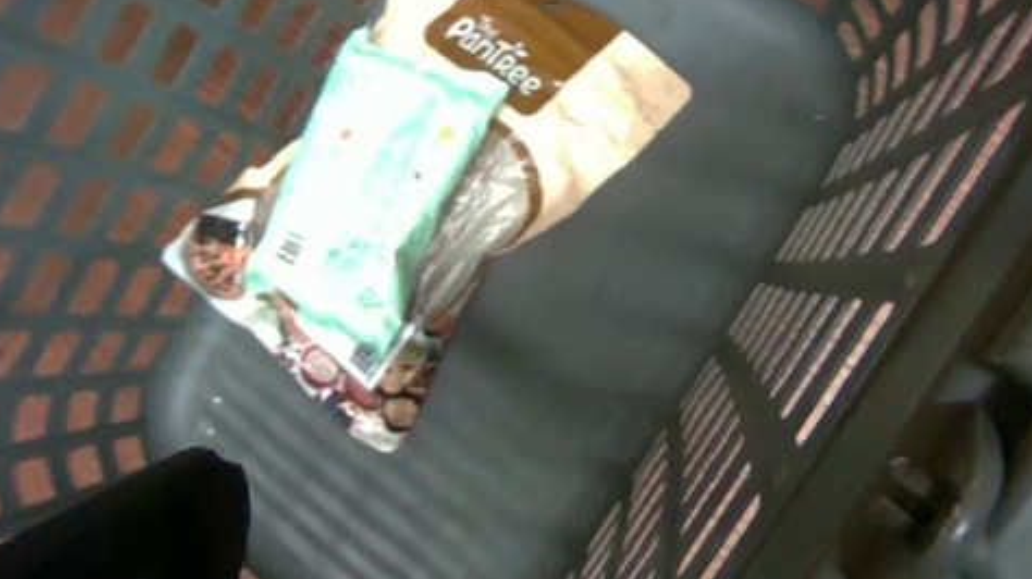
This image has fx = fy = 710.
End to end, the pale teal packet spans about 13.0 centimeters.
Width-wise, the pale teal packet comes in at 6.8 centimeters.
